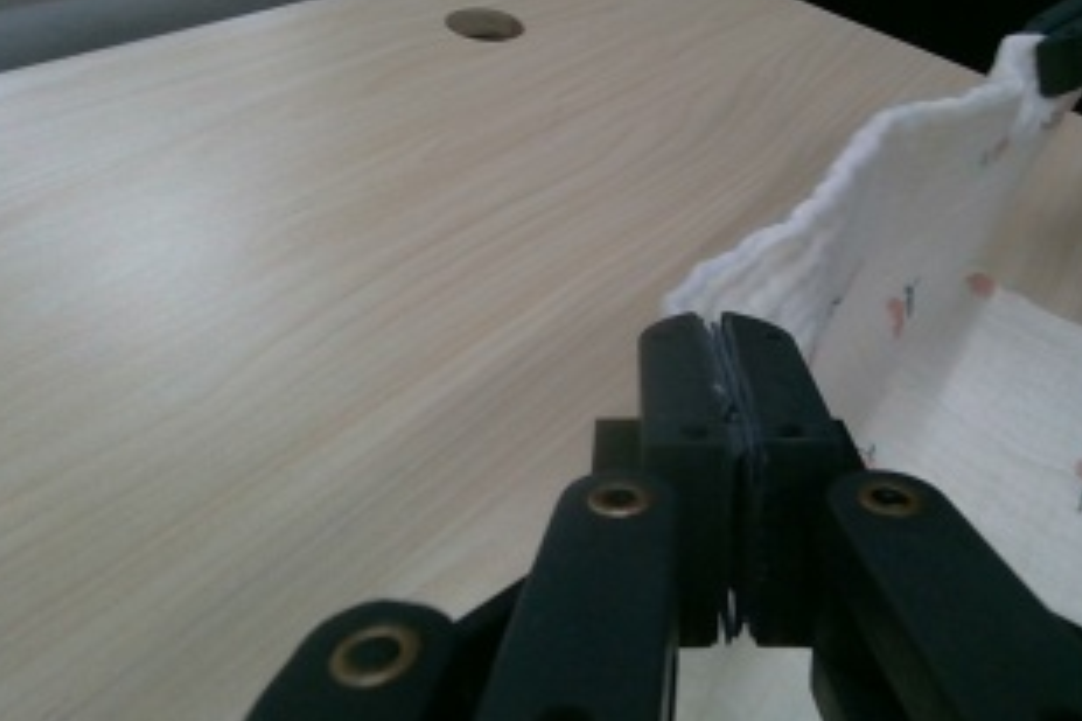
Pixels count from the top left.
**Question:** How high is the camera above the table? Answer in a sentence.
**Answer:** The camera is 20.6 centimetres above the table.

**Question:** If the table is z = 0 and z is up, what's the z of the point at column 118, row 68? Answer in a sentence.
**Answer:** Measured up from the table, the point at column 118, row 68 is at 0.0 centimetres.

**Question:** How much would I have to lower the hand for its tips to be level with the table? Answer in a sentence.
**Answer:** To bring its tips level with the table, the hand must descend 12.4 centimetres.

